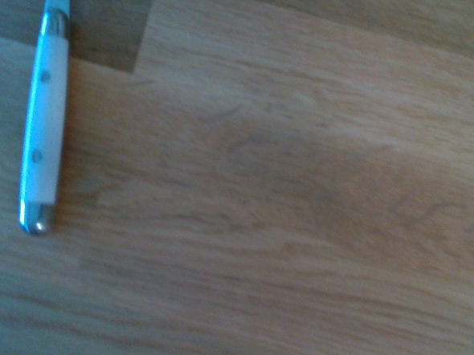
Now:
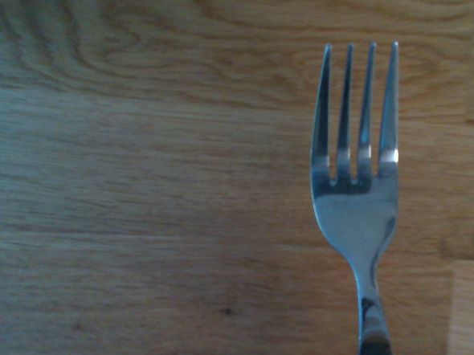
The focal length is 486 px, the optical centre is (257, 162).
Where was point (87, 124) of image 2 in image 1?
out of view
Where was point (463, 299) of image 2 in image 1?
[160, 4]
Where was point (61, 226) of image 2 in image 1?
out of view
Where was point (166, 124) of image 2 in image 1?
out of view
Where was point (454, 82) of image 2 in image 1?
out of view
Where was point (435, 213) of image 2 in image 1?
out of view
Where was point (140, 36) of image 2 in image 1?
out of view
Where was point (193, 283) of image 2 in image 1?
out of view
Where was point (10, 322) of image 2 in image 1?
out of view
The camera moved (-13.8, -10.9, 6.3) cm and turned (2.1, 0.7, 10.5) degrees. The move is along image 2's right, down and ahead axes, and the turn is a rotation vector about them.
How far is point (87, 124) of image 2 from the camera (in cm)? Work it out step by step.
In image 1: out of view, so can't triangulate
Estimated depth ≈ 18.7 cm
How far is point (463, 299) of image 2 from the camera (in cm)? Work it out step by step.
In image 1: (160, 4)
Lens distortion: small
With the camera's turn undone = (160, 4) rotated by (-2.1, -0.7, -10.5) degrees = (130, 44)
Parallax in x = 130 - 463 = -333 px
Pixels from centre = 130 - 257 = -127 px
Depth = (focal length × move right - pixels from centre × move ahead) / parallax = (486 × (-13.8) - (-127) × 6.3) / (-333) = (-6706.8 - (-800.1)) / (-333) = -5906.7 / (-333) = 17.7 cm
